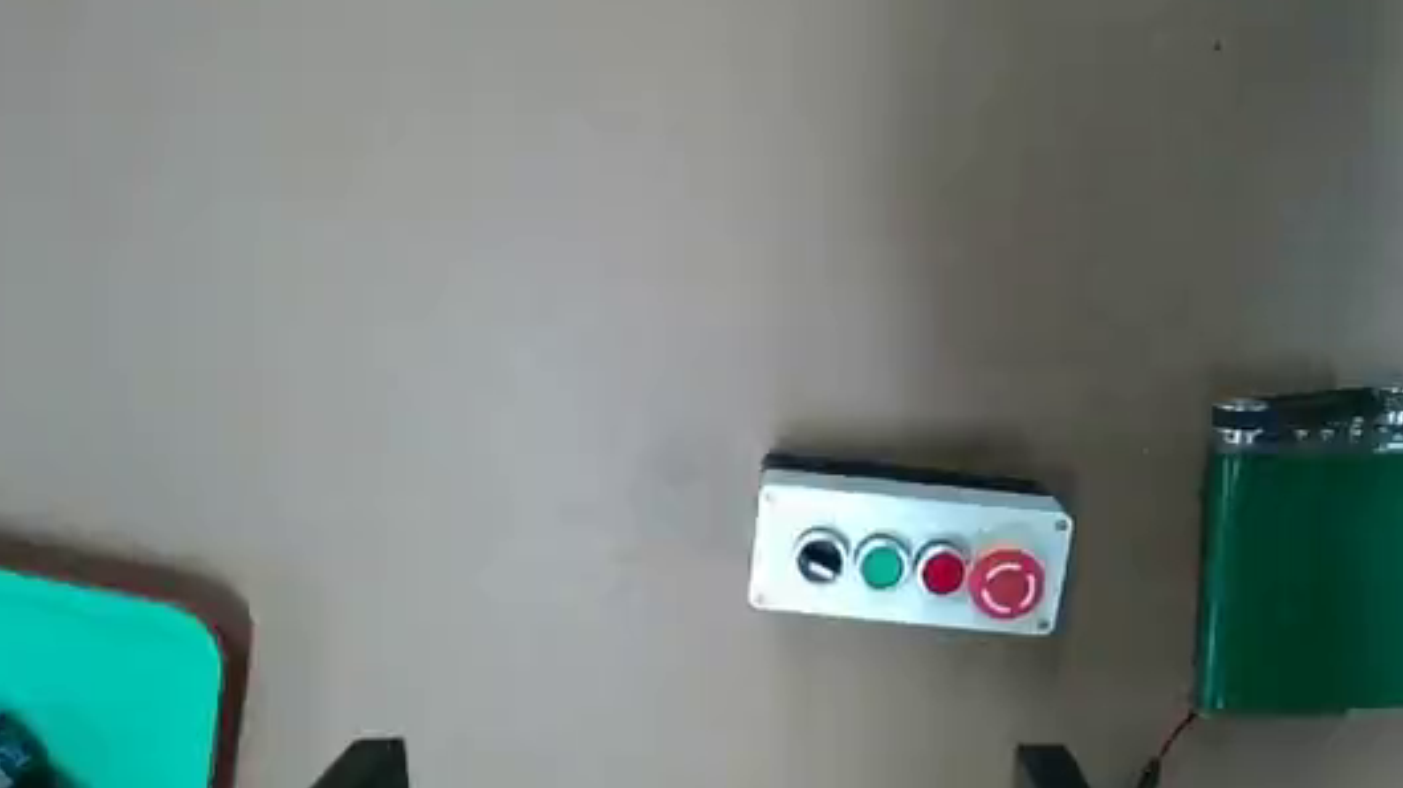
the red button at <1009, 582> width across ... 3.8 cm
the green button at <884, 563> to the red button at <1009, 582> dist ... 6.6 cm
